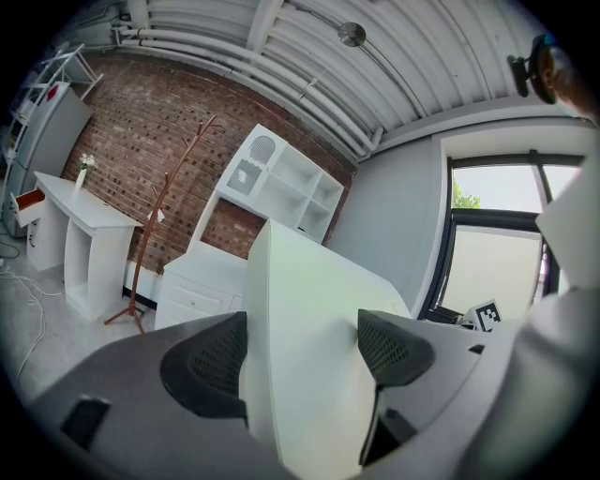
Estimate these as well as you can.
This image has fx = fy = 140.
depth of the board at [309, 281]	9.9 centimeters.
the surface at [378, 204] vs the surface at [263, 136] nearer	The surface at [263, 136].
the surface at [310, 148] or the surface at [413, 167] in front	The surface at [413, 167].
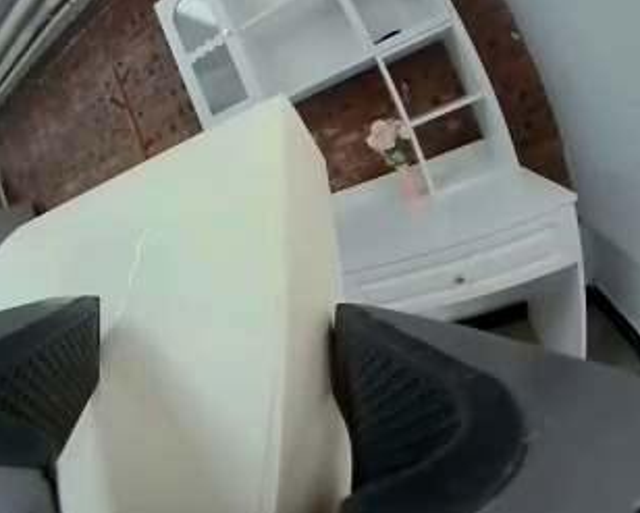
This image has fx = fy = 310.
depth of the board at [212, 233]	10.0 centimeters.
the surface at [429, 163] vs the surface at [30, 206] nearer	The surface at [429, 163].
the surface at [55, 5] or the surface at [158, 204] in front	The surface at [158, 204].
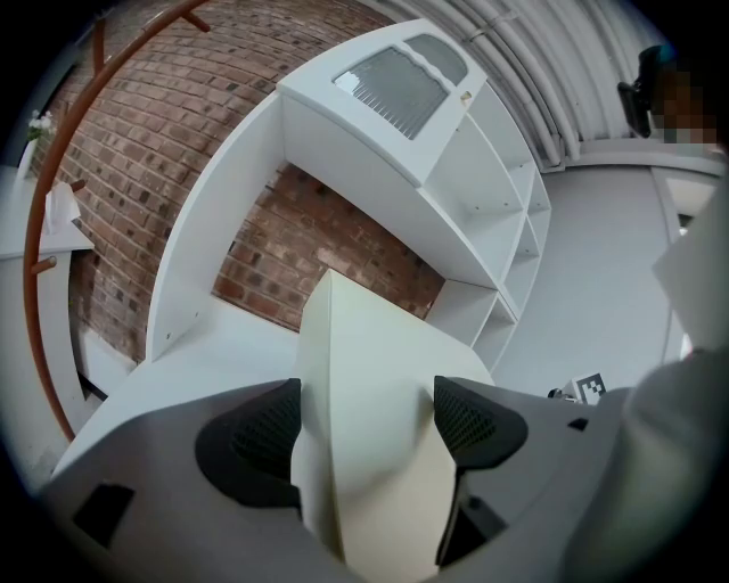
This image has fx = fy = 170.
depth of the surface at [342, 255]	57.4 centimeters.
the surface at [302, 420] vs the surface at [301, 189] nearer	The surface at [302, 420].
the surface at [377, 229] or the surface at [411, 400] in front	The surface at [411, 400].
